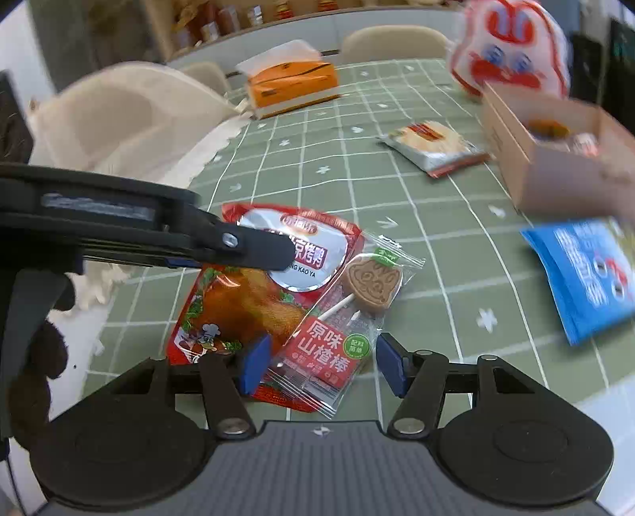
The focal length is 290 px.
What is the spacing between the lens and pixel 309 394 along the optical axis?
0.477ft

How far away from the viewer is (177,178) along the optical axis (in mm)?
360

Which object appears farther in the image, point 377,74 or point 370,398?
point 377,74

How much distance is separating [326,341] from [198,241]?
0.286ft

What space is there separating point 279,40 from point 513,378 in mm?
1446

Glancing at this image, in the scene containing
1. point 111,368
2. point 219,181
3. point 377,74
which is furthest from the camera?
point 377,74

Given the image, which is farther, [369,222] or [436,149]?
[436,149]

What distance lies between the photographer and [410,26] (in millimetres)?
705

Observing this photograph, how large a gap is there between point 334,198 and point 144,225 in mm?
211

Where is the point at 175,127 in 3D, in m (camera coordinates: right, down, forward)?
(-0.269, -0.250, 0.482)

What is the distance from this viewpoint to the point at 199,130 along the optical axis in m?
0.50

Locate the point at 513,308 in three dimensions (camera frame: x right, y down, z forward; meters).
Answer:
(0.125, 0.031, 0.159)

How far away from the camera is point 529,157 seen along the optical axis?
185 mm

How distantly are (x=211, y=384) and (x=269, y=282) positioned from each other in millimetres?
87

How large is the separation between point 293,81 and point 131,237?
18.92 inches

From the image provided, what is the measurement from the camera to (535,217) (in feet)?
0.68

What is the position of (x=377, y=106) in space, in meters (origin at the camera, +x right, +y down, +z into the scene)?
(0.095, -0.243, 0.429)

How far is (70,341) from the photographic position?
0.692 feet

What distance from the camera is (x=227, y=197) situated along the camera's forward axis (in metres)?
0.31

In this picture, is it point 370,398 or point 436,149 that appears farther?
point 436,149

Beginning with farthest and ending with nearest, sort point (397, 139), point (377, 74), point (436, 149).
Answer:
point (377, 74), point (397, 139), point (436, 149)

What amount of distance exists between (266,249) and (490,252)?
162 millimetres

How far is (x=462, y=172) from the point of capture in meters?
0.27
